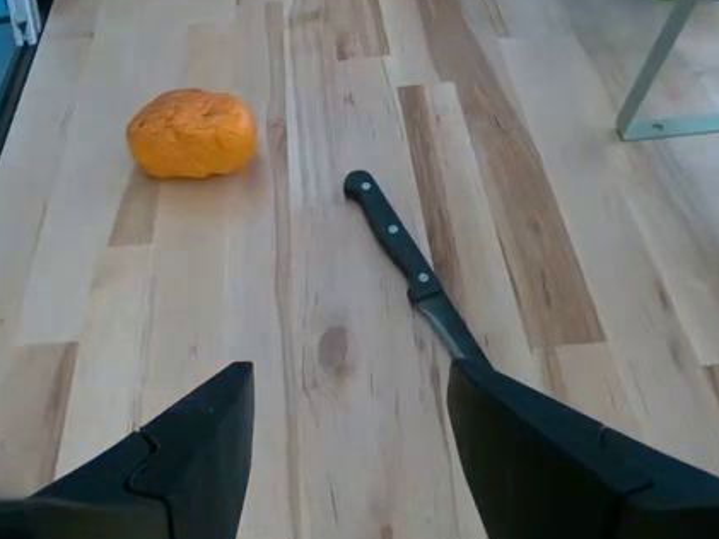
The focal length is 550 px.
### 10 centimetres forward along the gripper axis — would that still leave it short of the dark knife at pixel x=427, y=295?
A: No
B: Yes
B

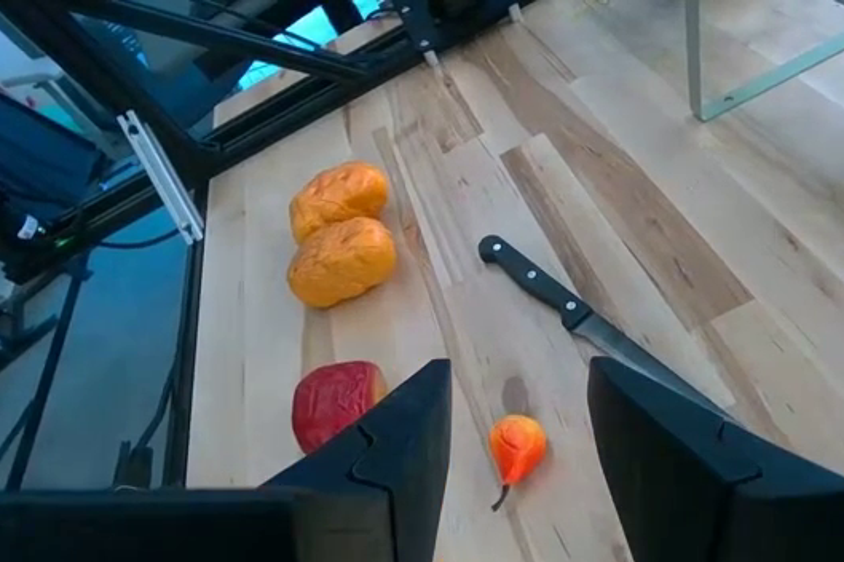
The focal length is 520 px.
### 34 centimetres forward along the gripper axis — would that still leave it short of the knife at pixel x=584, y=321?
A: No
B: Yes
A

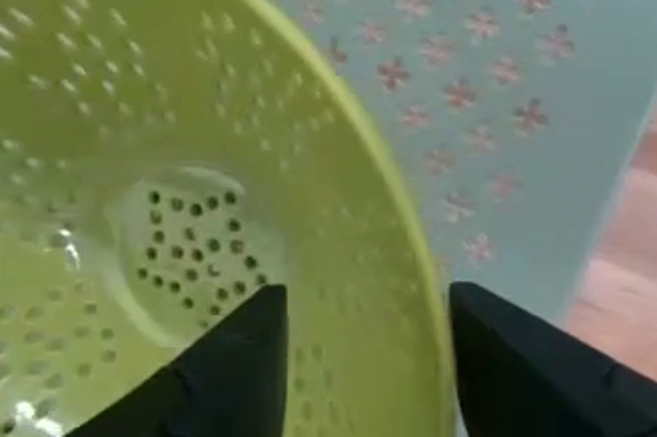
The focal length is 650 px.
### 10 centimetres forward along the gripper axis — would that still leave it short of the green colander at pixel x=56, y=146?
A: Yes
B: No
B

